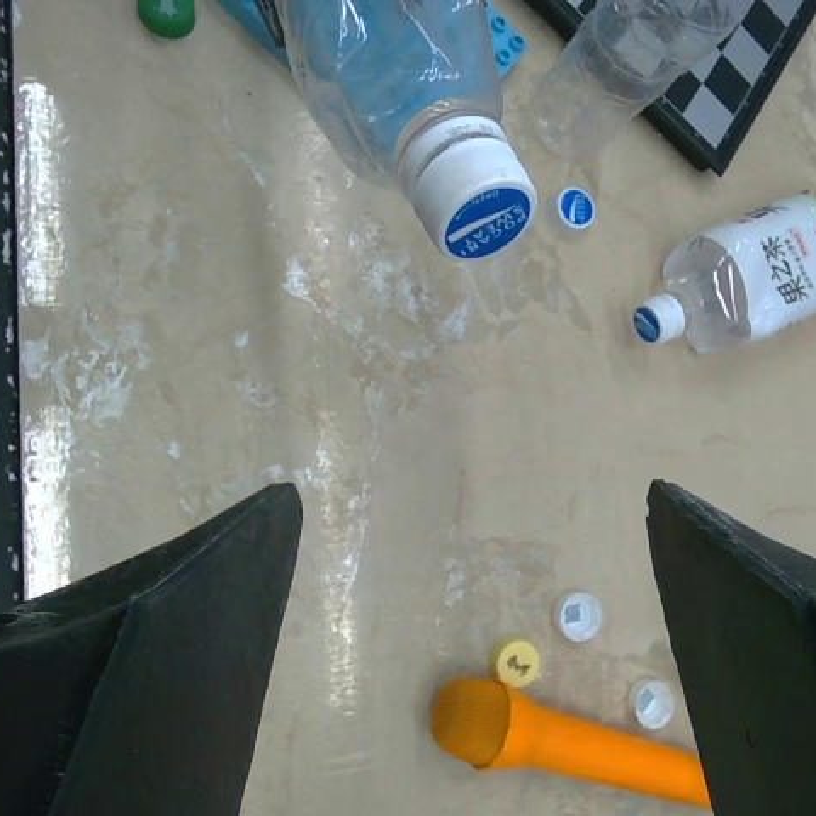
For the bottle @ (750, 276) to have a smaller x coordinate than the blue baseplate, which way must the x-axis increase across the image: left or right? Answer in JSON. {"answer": "left"}
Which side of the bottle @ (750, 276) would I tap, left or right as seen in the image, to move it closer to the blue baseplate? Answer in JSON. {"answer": "right"}
